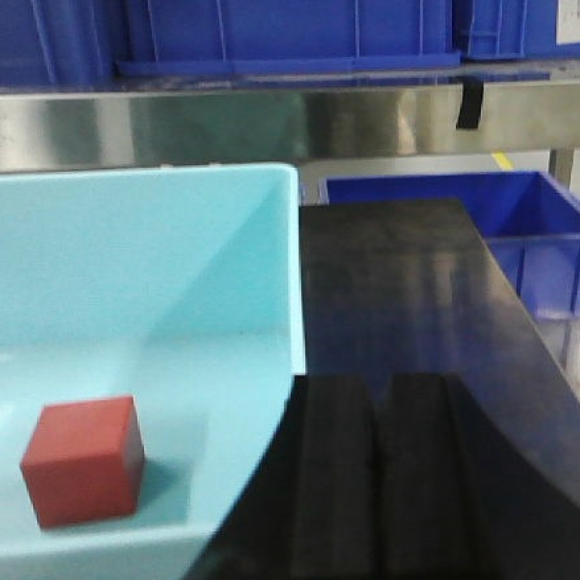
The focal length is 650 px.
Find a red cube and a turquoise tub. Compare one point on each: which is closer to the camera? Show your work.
Red cube: at (85, 459), depth ≈ 24.8 cm
Turquoise tub: at (111, 250), depth ≈ 35.4 cm
Depths: 24.8 < 35.4
Closer: red cube
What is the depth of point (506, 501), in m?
0.080
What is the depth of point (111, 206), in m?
0.345
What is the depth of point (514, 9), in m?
0.710
